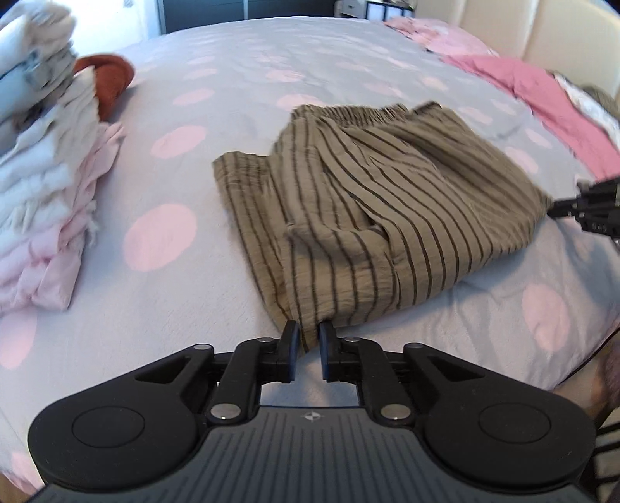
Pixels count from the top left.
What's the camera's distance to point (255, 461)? The photo places point (255, 461) at a depth of 4.6 cm.
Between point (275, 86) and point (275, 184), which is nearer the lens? Between point (275, 184) and point (275, 86), the one that comes first in depth is point (275, 184).
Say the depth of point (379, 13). The depth of point (379, 13) is 132.3 cm.
